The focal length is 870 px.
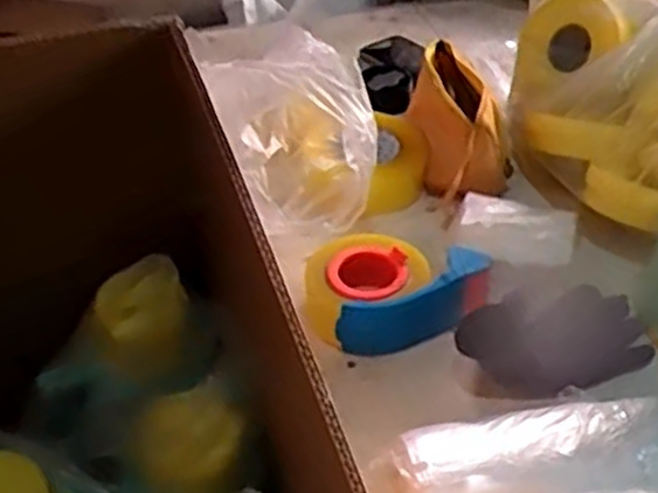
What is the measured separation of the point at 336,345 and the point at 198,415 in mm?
161

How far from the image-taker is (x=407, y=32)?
131.3 cm

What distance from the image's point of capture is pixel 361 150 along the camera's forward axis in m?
0.819

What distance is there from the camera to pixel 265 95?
0.819 meters

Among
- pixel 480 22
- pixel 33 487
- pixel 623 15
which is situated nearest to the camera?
pixel 33 487

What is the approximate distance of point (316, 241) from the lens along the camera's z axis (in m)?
0.879

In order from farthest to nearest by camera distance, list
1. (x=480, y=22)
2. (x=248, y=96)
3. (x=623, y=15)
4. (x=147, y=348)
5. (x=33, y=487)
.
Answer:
1. (x=480, y=22)
2. (x=623, y=15)
3. (x=248, y=96)
4. (x=147, y=348)
5. (x=33, y=487)

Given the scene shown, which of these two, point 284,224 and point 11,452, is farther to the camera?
point 284,224

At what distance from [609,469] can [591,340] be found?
0.161 metres

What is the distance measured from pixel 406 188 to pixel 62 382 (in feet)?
1.413

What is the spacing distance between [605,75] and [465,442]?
46.1 cm

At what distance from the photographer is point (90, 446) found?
2.394 ft

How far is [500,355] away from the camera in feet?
2.471

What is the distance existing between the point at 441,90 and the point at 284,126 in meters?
0.184

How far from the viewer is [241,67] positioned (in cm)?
80.5

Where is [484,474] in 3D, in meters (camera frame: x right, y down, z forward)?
(0.113, 0.166, 0.617)

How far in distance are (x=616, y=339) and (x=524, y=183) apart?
0.298 m

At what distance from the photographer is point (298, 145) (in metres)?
0.953

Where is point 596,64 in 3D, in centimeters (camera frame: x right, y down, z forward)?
(28.9, -19.6, 93.0)

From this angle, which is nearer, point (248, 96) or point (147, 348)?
point (147, 348)

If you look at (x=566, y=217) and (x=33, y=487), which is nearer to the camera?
(x=33, y=487)

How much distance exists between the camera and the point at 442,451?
0.641 m

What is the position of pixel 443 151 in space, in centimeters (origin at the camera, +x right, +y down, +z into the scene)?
(12.5, -10.4, 94.7)
